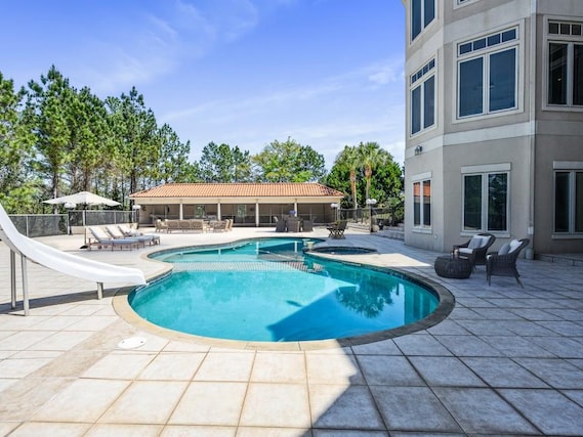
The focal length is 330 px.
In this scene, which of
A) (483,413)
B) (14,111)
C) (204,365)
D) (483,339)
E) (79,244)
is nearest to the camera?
(483,413)

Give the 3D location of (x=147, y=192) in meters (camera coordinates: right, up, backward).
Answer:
(-11.56, 2.05, -26.06)

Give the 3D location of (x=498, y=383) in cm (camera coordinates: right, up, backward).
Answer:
(176, -140, -290)

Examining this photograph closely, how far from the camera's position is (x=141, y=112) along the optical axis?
36.5 metres

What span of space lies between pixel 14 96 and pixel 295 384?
2166 centimetres

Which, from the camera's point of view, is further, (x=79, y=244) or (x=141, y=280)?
(x=79, y=244)

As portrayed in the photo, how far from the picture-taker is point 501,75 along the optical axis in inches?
386

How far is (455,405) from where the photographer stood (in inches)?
101

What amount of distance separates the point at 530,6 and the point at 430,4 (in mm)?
2963

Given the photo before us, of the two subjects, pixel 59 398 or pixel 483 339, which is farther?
pixel 483 339

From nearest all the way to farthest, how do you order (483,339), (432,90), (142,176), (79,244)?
(483,339) < (432,90) < (79,244) < (142,176)

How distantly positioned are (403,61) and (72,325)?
46.3 ft

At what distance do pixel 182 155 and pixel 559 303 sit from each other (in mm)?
41487

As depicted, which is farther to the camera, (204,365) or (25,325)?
(25,325)

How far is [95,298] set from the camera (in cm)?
554

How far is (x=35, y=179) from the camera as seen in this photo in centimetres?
2371

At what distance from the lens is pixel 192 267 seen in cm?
953

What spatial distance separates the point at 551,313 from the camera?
4.78m

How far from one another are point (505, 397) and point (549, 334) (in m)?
1.91

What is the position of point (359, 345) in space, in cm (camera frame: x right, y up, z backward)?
(74, -139, -367)

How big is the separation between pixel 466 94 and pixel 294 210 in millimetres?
16938

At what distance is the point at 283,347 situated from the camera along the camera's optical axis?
3615mm

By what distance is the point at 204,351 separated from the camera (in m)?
3.48
